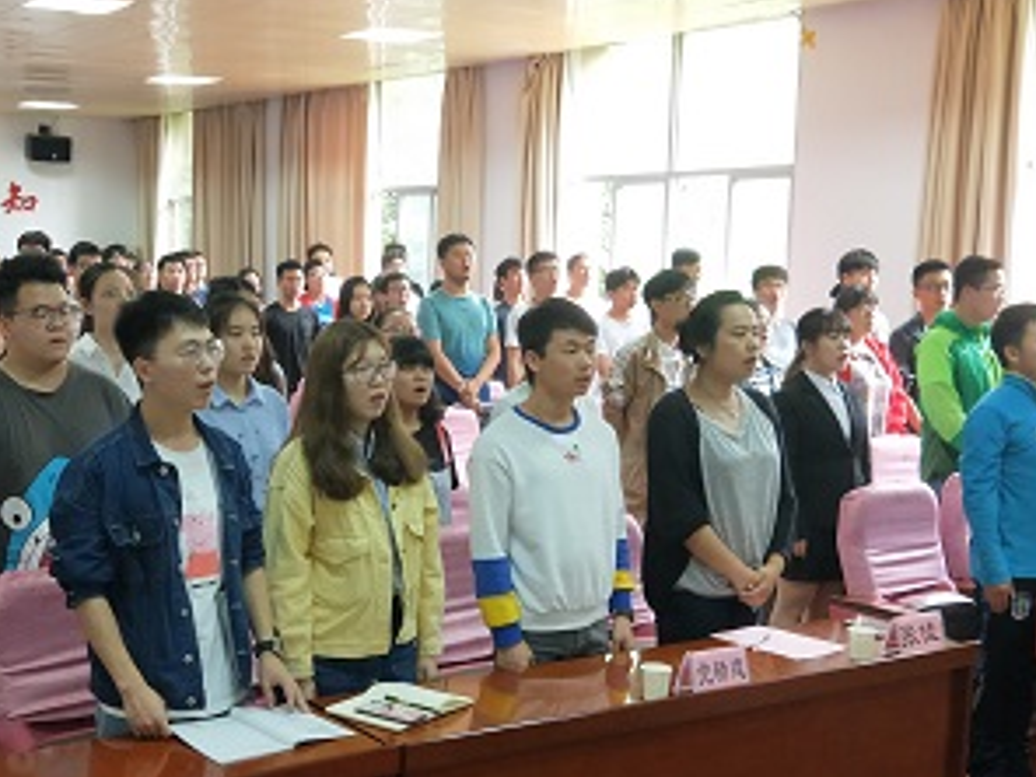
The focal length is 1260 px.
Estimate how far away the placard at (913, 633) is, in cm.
326.4
